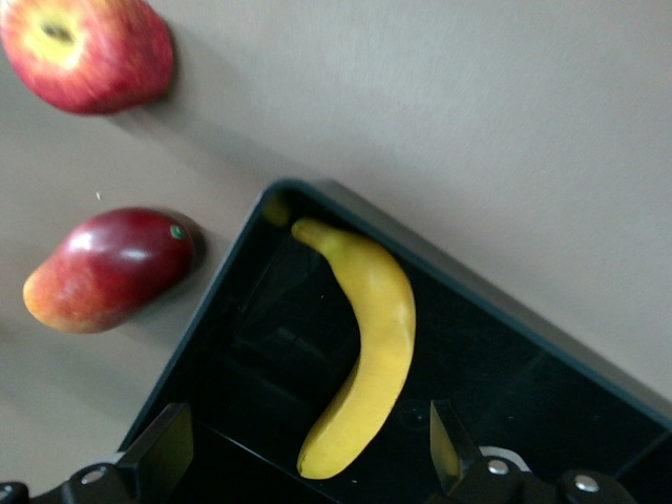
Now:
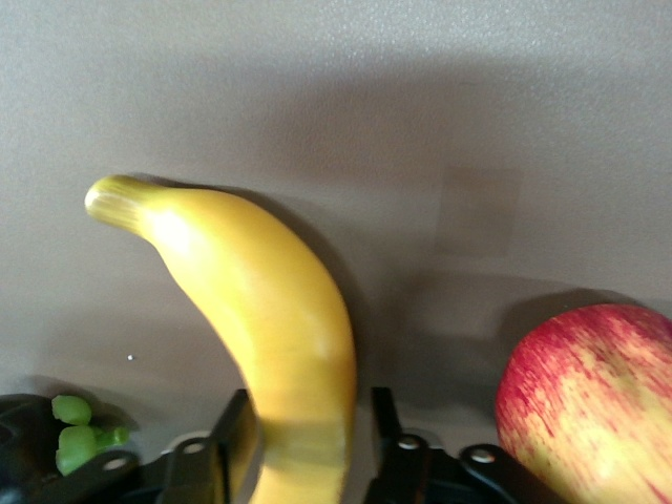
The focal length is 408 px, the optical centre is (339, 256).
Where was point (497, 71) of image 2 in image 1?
out of view
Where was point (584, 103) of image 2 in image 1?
out of view
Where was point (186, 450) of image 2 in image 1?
on the gripper
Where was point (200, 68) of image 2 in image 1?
out of view
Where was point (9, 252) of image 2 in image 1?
out of view
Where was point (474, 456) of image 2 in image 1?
on the gripper
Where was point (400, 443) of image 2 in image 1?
on the gripper
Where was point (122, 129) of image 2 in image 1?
out of view
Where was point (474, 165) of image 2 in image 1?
out of view
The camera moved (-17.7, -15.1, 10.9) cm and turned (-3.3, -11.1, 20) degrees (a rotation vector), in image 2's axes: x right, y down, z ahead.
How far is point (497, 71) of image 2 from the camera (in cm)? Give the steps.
Same point in image 1: out of view, so can't triangulate
Depth: about 11.0 cm
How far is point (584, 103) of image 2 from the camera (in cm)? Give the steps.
Same point in image 1: out of view, so can't triangulate
Depth: about 10.9 cm
